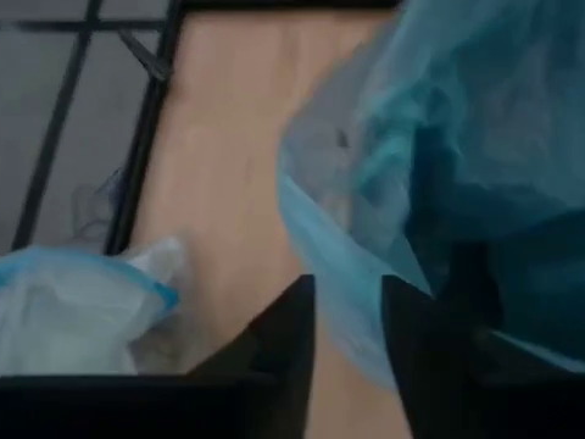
Going by the picture from the wrist, should the gripper shift up or shift down to point at the bag at pixel (43, 315)? Reply in plain English. In the wrist camera image, pointing straight at the bag at pixel (43, 315) requires the gripper to move down.
Estimate the left/right move needed to align the gripper with the bag at pixel (43, 315). Reply in plain English. The arm's lateral step to align the jaws with the bag at pixel (43, 315) is 24.4 cm left.
Find the distance between the bag at pixel (43, 315) and the camera. Reply in plain English. The bag at pixel (43, 315) sits 33.4 cm from the camera.
